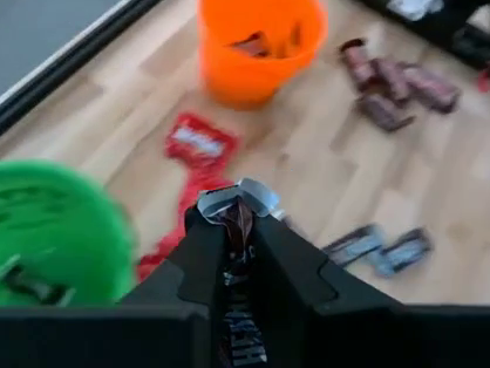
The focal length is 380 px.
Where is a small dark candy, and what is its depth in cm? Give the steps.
Pixel: (375, 106)
Edges: (360, 97), (403, 126)
Size in pixels = √((403 - 360)² + (126 - 97)²) = 52 px
Actual size ≈ 6.7 cm
Depth = focal length · actual size / size in pixels = 380 · 6.7 / 52 = 49.0 cm
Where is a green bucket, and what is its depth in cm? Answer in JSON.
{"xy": [18, 210], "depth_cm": 32.6}
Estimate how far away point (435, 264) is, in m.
0.436
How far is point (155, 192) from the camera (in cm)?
43.0
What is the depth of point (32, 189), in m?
0.306
